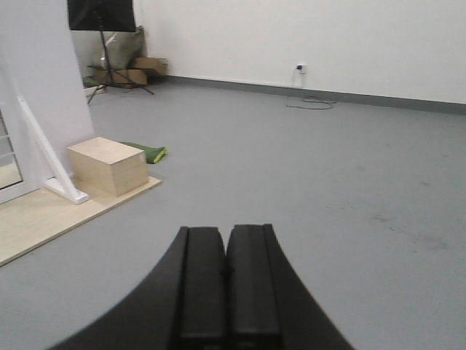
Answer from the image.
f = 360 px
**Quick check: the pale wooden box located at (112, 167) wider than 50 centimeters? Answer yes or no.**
no

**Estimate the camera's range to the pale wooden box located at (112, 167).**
The pale wooden box located at (112, 167) sits about 196.5 centimeters away.

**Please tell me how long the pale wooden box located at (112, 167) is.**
52.5 centimeters, roughly.

